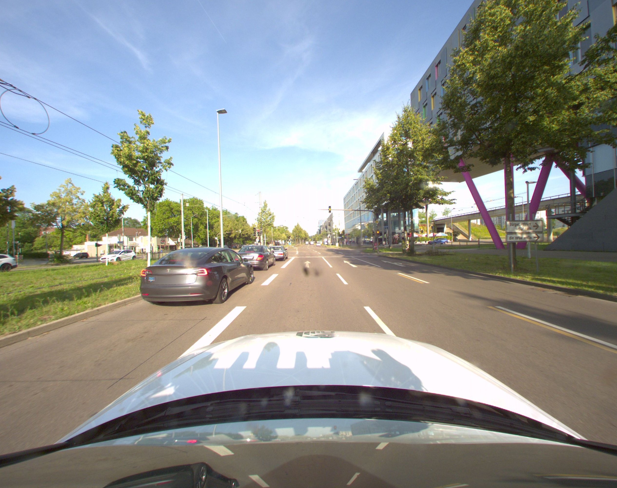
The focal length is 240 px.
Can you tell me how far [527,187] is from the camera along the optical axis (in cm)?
1419

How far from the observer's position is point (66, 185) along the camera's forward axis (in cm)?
3202

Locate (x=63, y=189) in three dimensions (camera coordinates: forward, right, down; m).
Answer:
(30.94, -31.60, -6.94)

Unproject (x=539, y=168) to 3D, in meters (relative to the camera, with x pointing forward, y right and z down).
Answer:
(10.96, 10.96, -3.55)

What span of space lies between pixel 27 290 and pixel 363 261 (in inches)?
693

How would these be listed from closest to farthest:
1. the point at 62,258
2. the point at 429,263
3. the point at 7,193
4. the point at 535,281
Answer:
the point at 535,281 < the point at 429,263 < the point at 7,193 < the point at 62,258

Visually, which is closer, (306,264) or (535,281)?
(535,281)

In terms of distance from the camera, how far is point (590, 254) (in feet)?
48.5

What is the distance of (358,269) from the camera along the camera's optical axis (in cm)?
1334

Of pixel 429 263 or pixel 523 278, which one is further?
pixel 429 263

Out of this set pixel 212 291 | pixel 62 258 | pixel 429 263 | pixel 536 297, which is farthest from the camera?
pixel 62 258

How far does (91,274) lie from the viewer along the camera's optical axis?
13653 mm

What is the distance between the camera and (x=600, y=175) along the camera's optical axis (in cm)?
1752

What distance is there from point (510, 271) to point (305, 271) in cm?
908

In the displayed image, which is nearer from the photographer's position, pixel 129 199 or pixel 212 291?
pixel 212 291

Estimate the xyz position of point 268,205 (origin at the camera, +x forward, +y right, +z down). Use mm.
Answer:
(32179, -5385, -5220)

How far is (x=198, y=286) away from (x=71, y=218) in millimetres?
36193

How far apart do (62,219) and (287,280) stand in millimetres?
36530

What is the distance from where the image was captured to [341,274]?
36.3ft

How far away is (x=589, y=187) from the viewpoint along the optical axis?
59.8ft

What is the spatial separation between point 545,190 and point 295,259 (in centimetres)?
2559

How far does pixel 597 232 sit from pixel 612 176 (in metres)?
4.60

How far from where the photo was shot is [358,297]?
21.5 ft
